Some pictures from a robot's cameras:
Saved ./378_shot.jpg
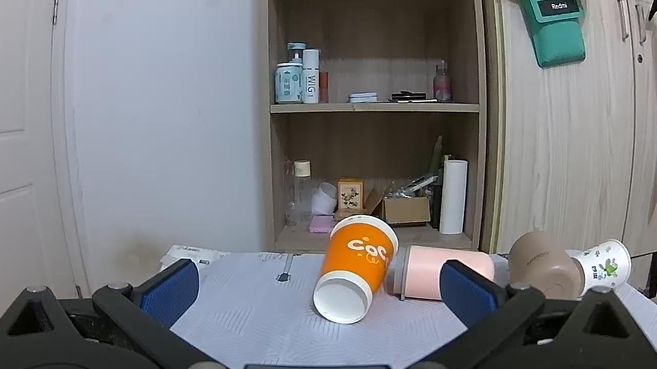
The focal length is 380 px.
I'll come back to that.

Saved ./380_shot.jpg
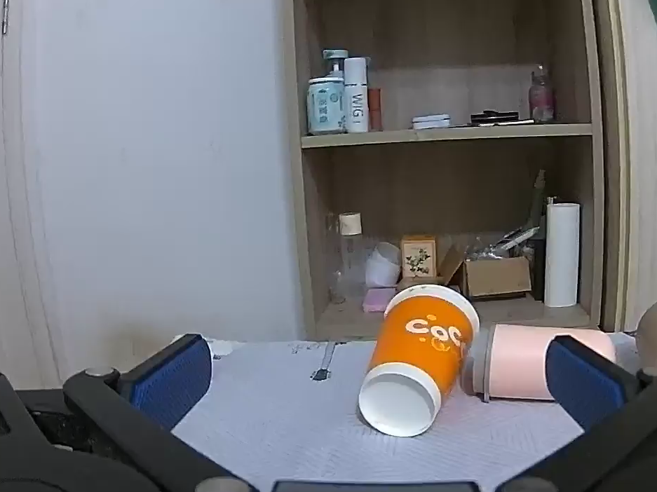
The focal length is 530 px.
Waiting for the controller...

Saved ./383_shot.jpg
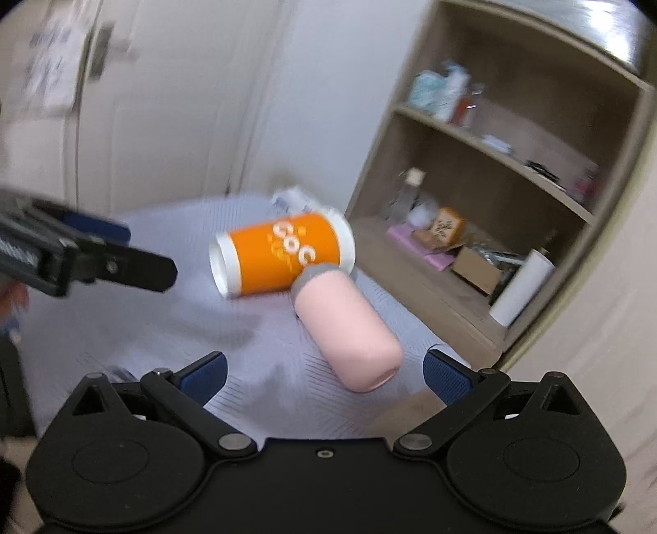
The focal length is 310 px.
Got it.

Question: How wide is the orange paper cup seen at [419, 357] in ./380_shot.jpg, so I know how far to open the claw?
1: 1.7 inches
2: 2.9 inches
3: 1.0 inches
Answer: 2: 2.9 inches

